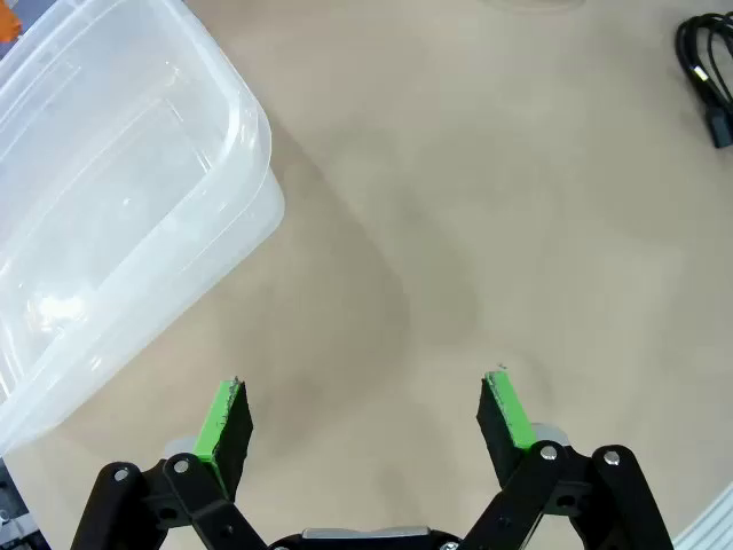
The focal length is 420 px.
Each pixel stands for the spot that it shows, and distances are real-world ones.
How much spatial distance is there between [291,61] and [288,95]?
3.0 centimetres

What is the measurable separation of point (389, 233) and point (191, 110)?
0.166 meters

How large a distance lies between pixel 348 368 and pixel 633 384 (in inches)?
7.21

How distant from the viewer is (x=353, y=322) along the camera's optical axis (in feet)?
0.803

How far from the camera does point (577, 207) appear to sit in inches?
9.29

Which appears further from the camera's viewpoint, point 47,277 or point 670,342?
point 47,277

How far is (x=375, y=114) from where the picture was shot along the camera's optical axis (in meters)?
0.256

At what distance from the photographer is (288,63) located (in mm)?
268

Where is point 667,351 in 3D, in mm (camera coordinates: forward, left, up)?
(220, -199, -45)

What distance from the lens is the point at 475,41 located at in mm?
254

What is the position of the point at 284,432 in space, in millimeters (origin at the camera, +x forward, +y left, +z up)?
(243, 50, -93)

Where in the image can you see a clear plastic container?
[113, 207]

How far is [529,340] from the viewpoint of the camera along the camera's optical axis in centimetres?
23.2

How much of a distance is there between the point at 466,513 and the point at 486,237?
0.172 meters

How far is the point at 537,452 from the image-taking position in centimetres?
9.5

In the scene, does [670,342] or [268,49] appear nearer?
[670,342]

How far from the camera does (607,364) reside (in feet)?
0.738

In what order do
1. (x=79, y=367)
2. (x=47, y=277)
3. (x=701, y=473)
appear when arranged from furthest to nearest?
1. (x=47, y=277)
2. (x=701, y=473)
3. (x=79, y=367)
